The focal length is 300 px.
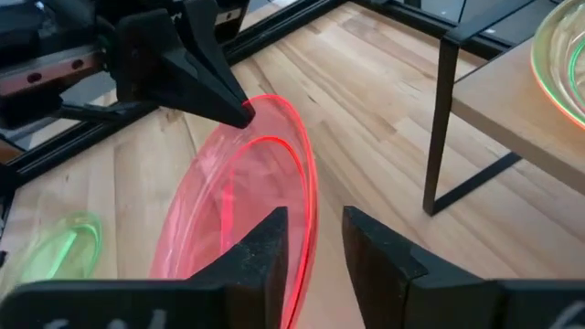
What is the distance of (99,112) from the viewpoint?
514 mm

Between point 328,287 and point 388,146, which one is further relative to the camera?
point 388,146

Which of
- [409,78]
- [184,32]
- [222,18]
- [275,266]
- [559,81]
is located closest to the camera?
[275,266]

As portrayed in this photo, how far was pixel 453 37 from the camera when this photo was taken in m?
0.14

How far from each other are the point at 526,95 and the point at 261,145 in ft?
0.46

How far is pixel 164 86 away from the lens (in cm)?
17.8

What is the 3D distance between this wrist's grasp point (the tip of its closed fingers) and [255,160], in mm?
79

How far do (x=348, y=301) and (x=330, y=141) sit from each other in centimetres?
19.0

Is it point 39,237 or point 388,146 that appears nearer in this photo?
point 388,146

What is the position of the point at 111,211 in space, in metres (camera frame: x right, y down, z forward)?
(-0.254, 0.063, 0.416)

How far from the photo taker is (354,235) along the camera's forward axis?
9.0 cm

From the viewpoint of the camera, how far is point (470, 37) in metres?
0.14

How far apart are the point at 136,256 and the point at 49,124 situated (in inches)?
19.04

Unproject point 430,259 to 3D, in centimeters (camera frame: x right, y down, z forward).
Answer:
(3.2, 2.1, 6.6)

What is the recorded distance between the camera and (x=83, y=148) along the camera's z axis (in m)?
0.54

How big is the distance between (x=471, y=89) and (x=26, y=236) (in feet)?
1.92

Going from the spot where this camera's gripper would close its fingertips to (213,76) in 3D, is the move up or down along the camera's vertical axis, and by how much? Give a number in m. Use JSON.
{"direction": "up", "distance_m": 0.071}

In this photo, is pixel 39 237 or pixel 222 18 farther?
pixel 39 237

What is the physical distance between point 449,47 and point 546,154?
0.216 ft

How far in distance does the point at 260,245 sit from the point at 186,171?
37.4 centimetres

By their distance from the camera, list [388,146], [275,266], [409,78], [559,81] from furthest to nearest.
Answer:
[409,78] → [388,146] → [559,81] → [275,266]

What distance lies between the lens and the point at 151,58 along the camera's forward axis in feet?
0.55

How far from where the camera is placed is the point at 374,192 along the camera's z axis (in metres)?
0.31

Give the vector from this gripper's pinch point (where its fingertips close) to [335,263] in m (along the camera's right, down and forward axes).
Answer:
(0.031, 0.071, 0.166)

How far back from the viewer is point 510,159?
11.22 inches

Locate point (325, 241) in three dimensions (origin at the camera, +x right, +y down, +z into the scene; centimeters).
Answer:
(3.5, 7.3, 29.2)

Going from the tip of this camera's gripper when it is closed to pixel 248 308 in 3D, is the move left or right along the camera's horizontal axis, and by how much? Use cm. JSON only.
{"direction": "left", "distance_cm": 1.7}
